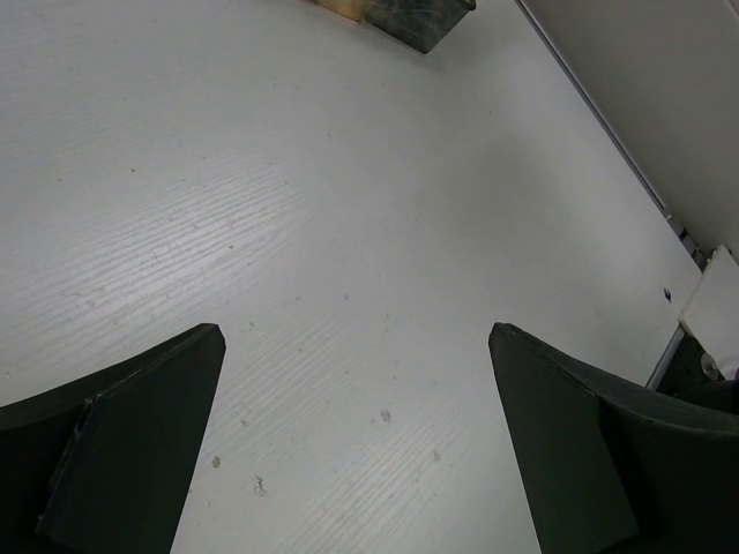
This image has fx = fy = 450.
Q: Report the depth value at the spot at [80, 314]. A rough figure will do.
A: Measured from the camera, the spot at [80, 314] is 23 centimeters away.
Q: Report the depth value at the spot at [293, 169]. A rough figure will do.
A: Measured from the camera, the spot at [293, 169] is 32 centimeters away.
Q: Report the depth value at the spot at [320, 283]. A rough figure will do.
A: Measured from the camera, the spot at [320, 283] is 30 centimeters away.
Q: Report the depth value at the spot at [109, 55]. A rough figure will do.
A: Measured from the camera, the spot at [109, 55] is 28 centimeters away.
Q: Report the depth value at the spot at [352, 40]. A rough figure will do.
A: Measured from the camera, the spot at [352, 40] is 39 centimeters away.
